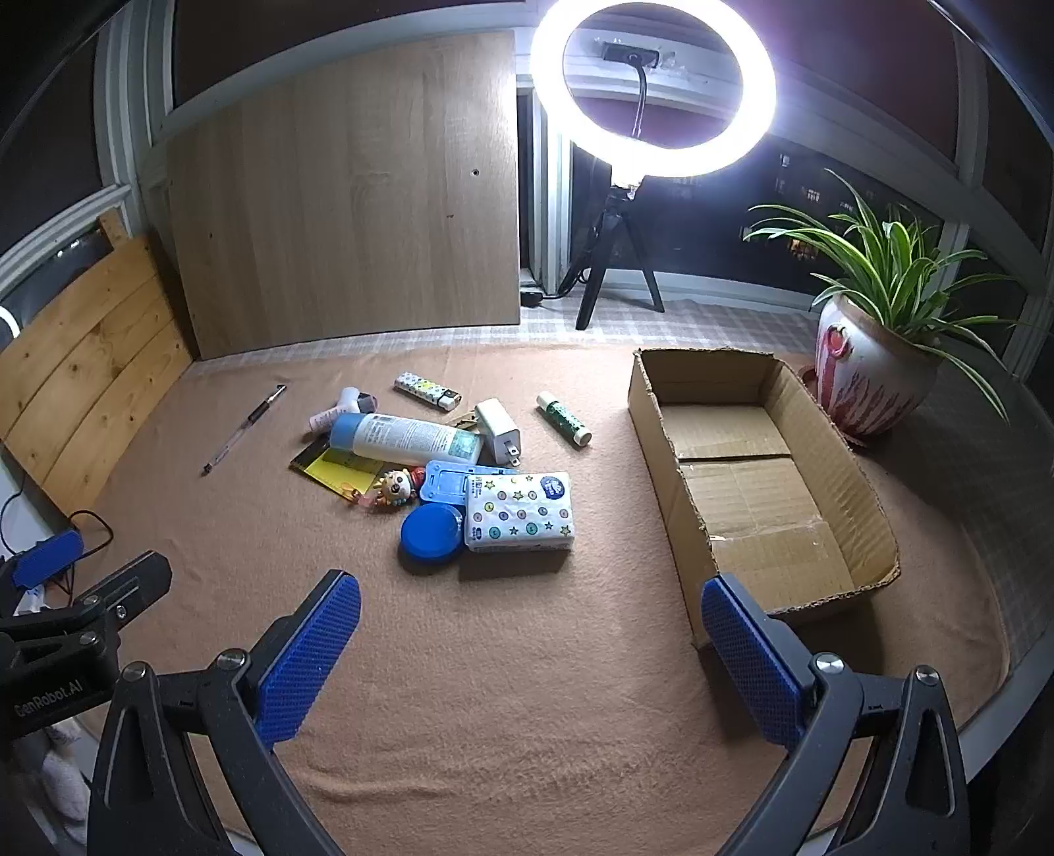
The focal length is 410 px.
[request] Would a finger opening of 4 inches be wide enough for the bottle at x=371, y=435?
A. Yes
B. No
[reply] A
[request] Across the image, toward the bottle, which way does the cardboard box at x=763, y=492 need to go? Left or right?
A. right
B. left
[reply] B
